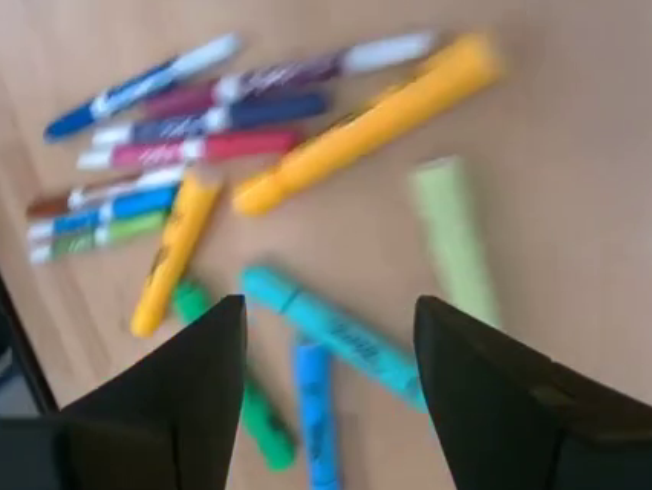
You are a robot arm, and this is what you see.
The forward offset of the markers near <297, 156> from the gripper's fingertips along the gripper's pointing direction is 12 cm.
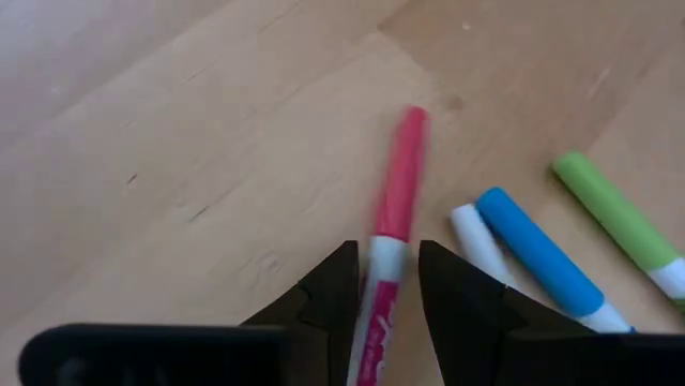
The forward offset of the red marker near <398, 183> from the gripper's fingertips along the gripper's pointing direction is 1 cm.
